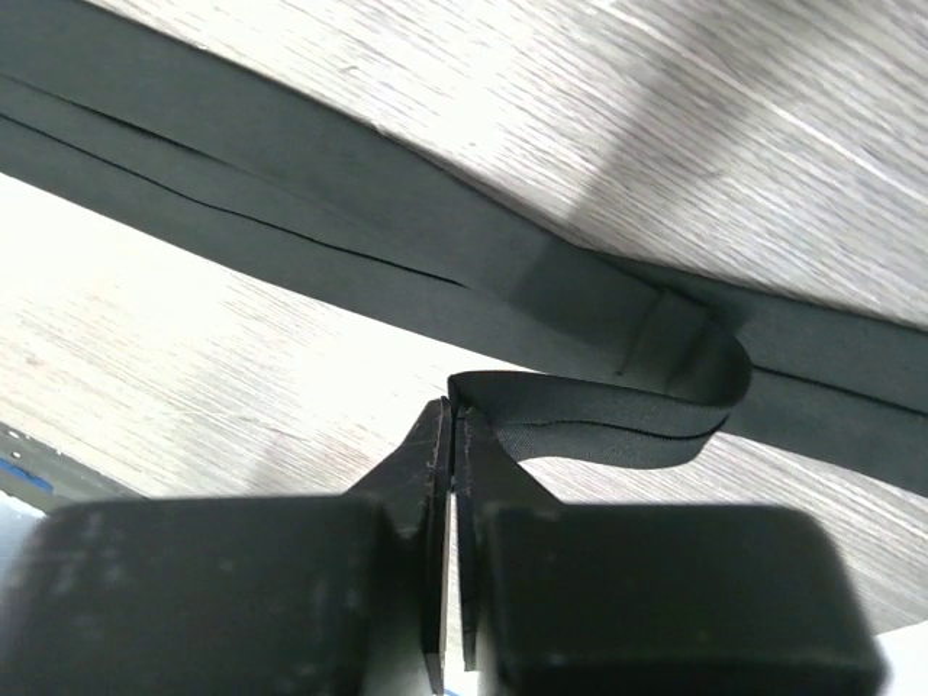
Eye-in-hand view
Is the fabric near 126,122 less than 10 in from the gripper's fingertips? Reply YES or NO. YES
